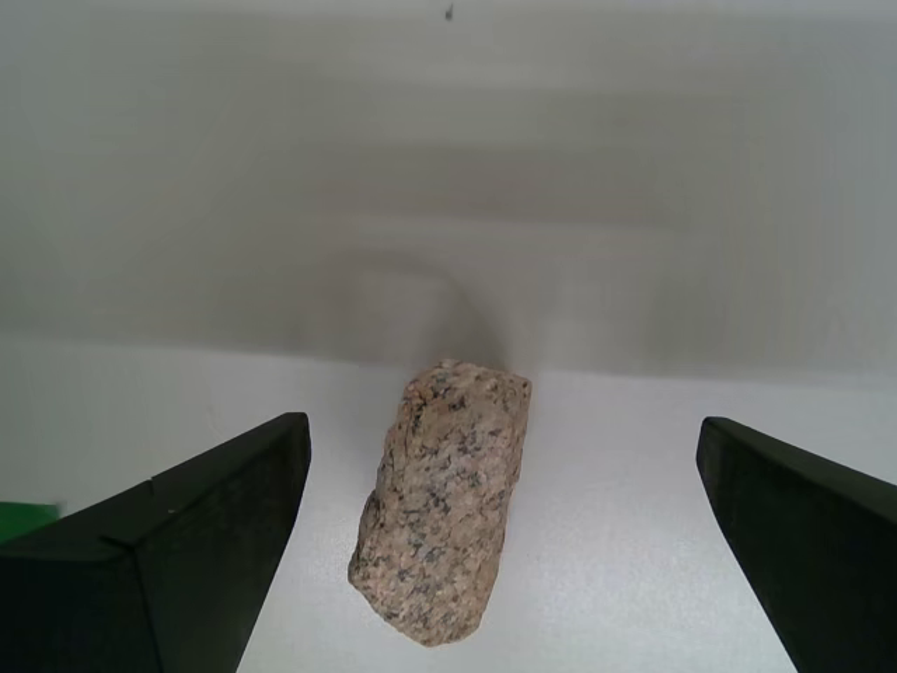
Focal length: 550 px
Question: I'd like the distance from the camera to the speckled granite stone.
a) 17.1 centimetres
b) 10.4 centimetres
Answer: b

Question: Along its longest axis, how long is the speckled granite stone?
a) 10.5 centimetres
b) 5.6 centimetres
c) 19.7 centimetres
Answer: b

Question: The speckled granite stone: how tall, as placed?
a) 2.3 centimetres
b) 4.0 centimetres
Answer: b

